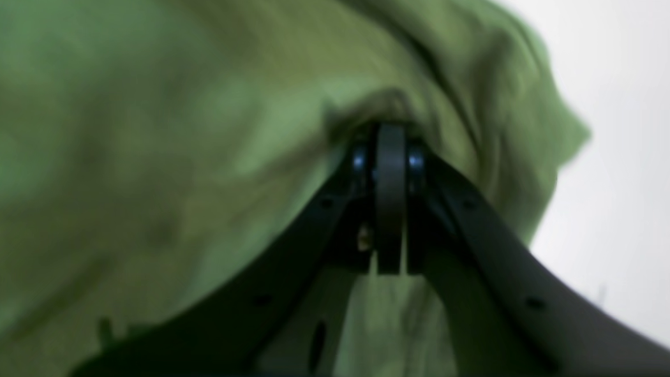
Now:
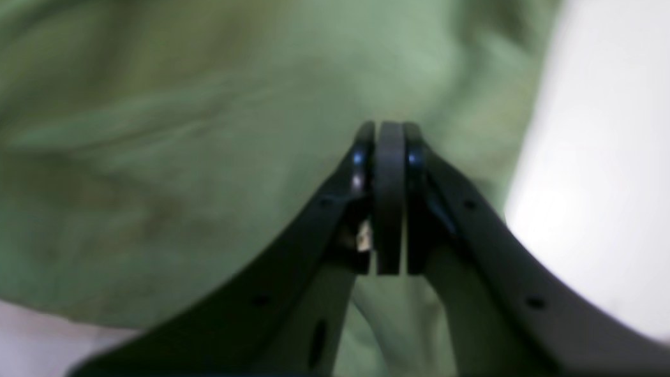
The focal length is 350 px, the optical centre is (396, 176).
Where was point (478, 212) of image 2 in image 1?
on the gripper
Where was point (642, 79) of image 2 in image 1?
hidden
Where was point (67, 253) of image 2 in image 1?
out of view
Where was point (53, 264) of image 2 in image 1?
out of view
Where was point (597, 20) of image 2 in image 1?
hidden
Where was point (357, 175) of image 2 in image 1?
on the gripper
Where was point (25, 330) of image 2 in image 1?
out of view
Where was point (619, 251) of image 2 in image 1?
out of view
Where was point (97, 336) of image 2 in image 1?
out of view
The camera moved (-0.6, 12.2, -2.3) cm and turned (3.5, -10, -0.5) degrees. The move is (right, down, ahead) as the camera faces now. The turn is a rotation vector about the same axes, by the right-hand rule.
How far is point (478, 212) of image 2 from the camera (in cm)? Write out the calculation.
In image 1: it moves with the camera, so can't triangulate
Estimated depth ≈ 8.0 cm
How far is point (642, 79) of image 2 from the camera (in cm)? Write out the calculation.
In image 1: hidden, so can't triangulate
Estimated depth ≈ 15.9 cm
